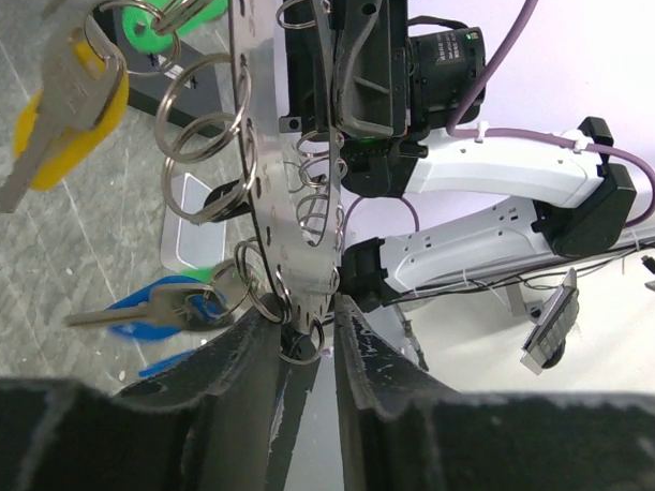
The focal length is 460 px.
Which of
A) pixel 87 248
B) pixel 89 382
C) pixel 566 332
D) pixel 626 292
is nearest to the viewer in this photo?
pixel 89 382

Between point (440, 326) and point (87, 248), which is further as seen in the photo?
point (440, 326)

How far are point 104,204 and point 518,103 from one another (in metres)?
0.632

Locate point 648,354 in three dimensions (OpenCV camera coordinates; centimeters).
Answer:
(88.3, 30.0, 126.4)

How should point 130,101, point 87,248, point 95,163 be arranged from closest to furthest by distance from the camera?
point 87,248 → point 95,163 → point 130,101

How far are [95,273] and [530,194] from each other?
398 mm

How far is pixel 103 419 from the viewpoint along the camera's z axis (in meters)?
0.034

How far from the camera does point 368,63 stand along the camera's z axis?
0.253 meters

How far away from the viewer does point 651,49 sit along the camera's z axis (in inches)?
26.38

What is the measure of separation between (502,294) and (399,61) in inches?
34.28

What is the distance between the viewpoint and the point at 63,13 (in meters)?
0.420

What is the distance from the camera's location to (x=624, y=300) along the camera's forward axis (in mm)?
1177

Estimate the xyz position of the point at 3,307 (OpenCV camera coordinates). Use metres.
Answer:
(-0.220, 0.042, 0.310)

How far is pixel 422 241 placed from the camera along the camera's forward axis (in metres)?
0.580

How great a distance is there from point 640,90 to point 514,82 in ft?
0.626

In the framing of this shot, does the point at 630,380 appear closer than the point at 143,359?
No

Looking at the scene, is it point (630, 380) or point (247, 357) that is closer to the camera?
point (247, 357)

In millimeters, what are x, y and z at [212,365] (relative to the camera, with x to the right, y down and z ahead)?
(-21, 22, 86)

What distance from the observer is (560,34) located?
2.201ft

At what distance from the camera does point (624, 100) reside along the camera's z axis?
717 mm

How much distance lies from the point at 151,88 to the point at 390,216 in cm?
55.3

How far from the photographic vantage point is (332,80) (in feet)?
0.656

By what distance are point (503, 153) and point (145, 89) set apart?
0.348 meters
